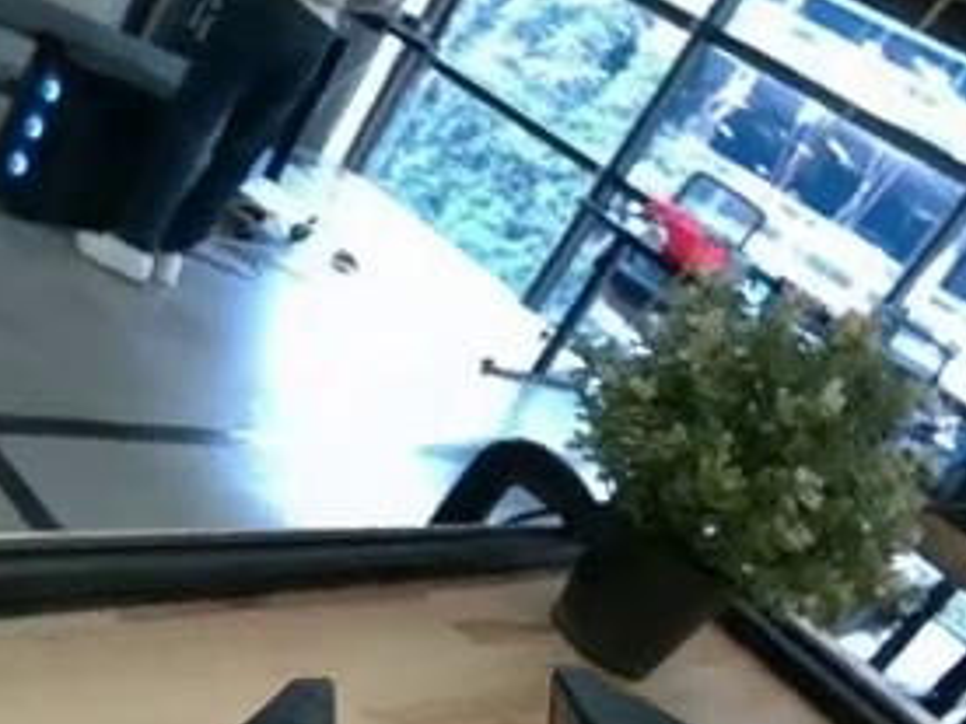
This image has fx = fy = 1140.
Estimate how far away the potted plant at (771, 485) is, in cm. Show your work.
True size ≈ 15.1 cm
Endpoints: (598, 470), (922, 499)
Apparent size = √((922 - 598)² + (499 - 470)²) = 325 px
Depth = focal length · true size / apparent size = 1140 · 15.1 / 325 = 53.0 cm
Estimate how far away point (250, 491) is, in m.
2.555
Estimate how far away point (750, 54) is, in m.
4.128
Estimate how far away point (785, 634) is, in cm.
78.9
